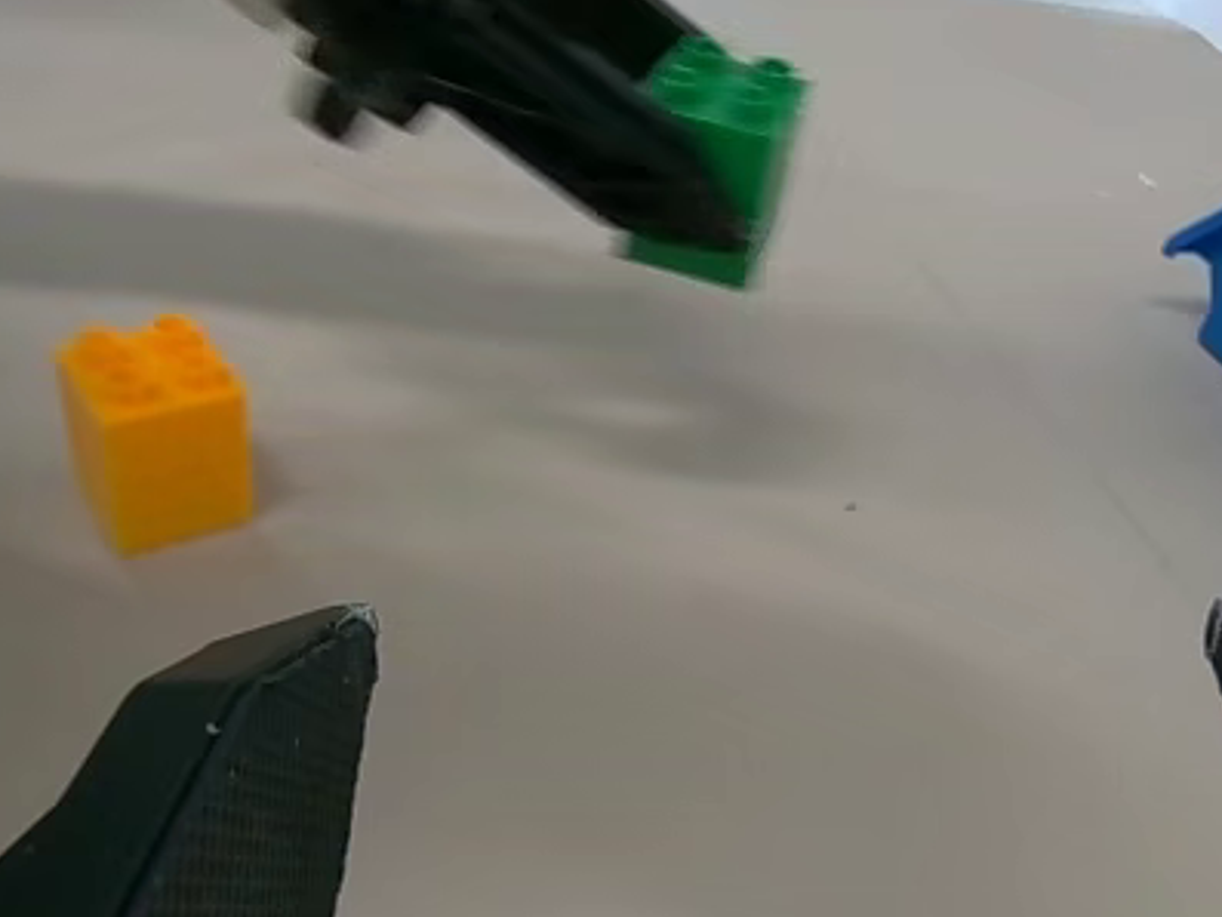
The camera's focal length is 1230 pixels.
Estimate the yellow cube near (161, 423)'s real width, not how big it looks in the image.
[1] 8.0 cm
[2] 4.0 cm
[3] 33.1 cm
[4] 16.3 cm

[2] 4.0 cm

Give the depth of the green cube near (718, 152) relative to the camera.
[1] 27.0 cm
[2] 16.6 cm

[1] 27.0 cm

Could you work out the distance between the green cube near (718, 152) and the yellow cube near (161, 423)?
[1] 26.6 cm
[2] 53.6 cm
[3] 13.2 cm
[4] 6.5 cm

[3] 13.2 cm

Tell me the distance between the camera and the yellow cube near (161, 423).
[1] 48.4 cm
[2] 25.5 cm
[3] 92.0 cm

[2] 25.5 cm

